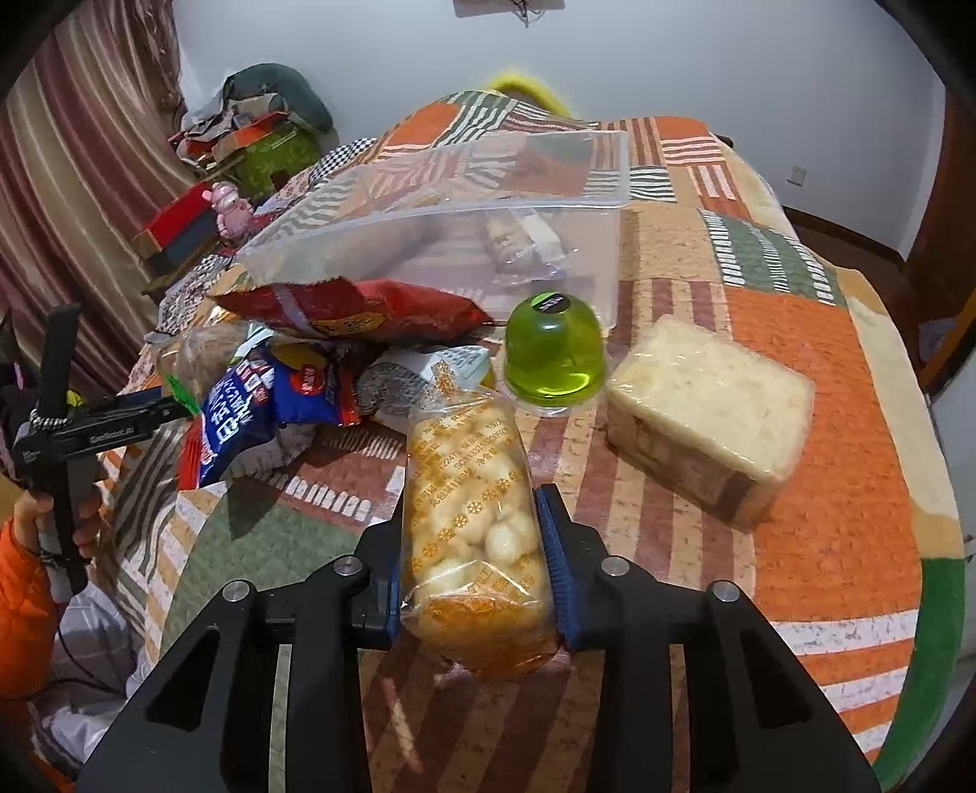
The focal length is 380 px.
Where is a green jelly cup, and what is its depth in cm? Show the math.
Position in the image: (554, 354)
Edges: (554, 291), (554, 409)
Apparent size = 409 - 291 = 118 px
True size ~ 5.1 cm
Distance = focal length * true size / apparent size = 380 * 5.1 / 118 = 16.4 cm
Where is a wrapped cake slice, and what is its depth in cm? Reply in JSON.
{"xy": [710, 409], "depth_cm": 10.7}
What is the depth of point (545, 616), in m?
0.07
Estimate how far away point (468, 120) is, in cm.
61.4
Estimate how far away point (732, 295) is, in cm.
17.4
